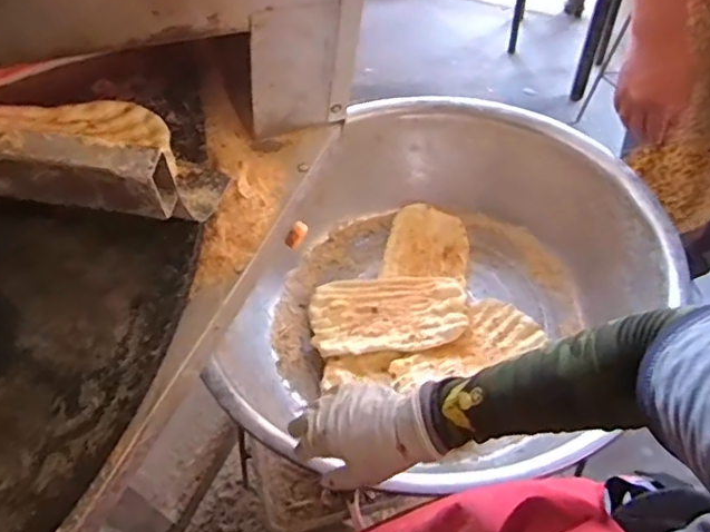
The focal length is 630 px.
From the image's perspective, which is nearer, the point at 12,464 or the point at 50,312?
the point at 12,464

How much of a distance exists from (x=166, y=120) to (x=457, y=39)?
175.3 cm

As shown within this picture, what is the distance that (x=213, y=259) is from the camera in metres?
0.678

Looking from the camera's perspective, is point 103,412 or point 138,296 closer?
point 103,412

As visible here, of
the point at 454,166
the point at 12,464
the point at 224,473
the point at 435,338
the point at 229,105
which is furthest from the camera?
the point at 224,473

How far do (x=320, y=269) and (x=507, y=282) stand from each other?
316 millimetres

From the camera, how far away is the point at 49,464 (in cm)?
50.9

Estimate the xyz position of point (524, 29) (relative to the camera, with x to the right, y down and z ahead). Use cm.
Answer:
(62.1, -86.7, 229.6)

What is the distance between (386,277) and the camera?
1055mm

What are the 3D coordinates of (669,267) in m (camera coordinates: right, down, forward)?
(0.411, 0.002, 0.817)

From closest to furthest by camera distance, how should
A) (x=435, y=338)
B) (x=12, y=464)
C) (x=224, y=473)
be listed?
(x=12, y=464) < (x=435, y=338) < (x=224, y=473)

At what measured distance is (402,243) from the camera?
1111 mm

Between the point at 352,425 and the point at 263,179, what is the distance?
1.061 feet

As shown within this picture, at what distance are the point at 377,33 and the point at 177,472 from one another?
1.545 m

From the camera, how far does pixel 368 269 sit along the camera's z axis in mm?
1078

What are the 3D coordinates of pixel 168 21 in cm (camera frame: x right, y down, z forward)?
(-17.6, -23.2, 60.3)

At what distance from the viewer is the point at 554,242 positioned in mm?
1030

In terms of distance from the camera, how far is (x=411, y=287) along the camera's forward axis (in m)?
1.030

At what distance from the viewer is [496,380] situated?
1.609ft

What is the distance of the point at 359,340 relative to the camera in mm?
974

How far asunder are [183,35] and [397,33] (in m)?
1.741

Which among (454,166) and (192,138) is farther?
(454,166)

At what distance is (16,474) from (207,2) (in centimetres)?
44.0
